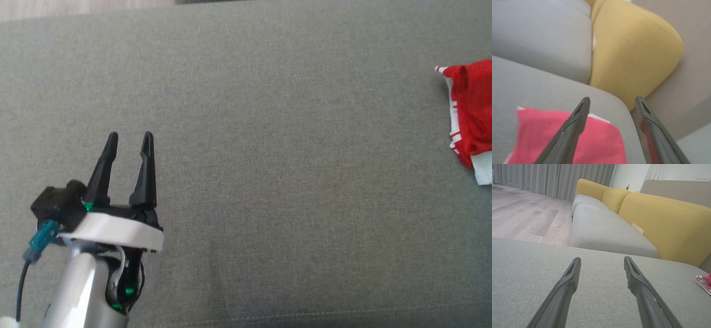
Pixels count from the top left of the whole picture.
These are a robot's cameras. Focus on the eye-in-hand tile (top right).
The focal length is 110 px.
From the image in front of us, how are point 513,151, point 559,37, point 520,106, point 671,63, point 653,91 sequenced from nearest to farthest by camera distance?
point 513,151, point 520,106, point 671,63, point 653,91, point 559,37

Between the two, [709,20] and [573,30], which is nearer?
[709,20]

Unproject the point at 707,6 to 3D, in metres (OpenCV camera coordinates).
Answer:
(0.444, -0.319, 0.436)

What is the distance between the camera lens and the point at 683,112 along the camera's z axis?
0.414 meters

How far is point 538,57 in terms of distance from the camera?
497 mm

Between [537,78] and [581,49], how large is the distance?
1.349 feet

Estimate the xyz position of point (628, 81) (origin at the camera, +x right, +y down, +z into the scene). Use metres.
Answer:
(0.122, -0.005, 0.503)

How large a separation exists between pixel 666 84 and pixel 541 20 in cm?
81.8

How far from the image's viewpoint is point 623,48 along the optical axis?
1.446 ft

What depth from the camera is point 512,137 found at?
20.4cm

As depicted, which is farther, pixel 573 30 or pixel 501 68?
pixel 573 30

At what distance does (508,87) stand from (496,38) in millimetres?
311

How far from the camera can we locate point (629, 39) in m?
0.425

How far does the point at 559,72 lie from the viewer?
52.3cm

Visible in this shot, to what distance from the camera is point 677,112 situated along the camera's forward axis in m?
0.438

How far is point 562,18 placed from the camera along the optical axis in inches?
35.16

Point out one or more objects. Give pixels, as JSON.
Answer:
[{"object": "garment", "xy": [592, 141]}]

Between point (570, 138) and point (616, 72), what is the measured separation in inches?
16.95
